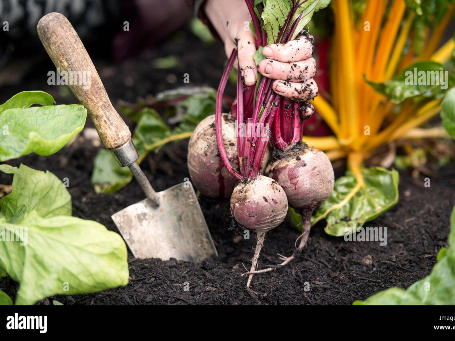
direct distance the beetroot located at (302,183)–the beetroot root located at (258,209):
5.0 cm
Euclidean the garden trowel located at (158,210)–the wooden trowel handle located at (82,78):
15.6 cm
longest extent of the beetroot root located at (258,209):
9.4 cm
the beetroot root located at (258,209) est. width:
4.6 cm
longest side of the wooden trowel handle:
12.5 cm
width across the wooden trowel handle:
2.7 cm
